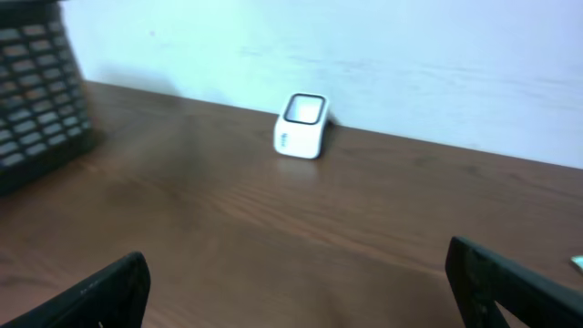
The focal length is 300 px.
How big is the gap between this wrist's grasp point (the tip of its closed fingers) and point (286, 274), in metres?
0.284

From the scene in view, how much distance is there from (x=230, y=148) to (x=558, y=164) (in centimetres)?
63.1

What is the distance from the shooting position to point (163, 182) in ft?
1.660

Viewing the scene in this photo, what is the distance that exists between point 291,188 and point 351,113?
0.249 metres

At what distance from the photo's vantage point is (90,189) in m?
0.491

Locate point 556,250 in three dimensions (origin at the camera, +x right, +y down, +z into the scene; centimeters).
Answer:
(35.7, 11.7, 39.1)

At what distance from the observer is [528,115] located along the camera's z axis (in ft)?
1.730

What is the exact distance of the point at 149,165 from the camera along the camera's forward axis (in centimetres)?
54.7

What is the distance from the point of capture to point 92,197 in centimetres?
47.6

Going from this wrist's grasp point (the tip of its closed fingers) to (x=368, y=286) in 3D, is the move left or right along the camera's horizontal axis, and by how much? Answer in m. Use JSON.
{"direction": "right", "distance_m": 0.094}

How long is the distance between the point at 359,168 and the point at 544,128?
1.119 ft

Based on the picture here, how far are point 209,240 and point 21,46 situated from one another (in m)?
0.405

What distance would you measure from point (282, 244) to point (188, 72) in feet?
1.799

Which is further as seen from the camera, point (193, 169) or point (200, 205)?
point (193, 169)

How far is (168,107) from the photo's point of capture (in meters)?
0.756

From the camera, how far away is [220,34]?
25.83 inches

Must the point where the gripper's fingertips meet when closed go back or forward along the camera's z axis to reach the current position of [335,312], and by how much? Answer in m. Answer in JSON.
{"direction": "forward", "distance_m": 0.227}

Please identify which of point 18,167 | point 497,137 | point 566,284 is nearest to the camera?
point 566,284

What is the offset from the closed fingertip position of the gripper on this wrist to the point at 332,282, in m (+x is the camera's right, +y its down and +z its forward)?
(0.052, 0.108, 0.256)

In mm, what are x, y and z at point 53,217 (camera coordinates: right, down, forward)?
(-352, 82, 437)

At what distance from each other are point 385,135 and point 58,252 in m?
0.602

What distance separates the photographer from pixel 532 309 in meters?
0.062

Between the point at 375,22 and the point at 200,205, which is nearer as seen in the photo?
the point at 200,205

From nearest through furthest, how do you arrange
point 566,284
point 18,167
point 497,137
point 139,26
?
point 566,284 < point 18,167 < point 497,137 < point 139,26

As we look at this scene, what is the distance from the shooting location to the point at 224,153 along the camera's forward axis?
57.9cm

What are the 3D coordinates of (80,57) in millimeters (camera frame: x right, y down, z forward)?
(-622, -313, 873)

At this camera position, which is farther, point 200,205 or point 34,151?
point 34,151
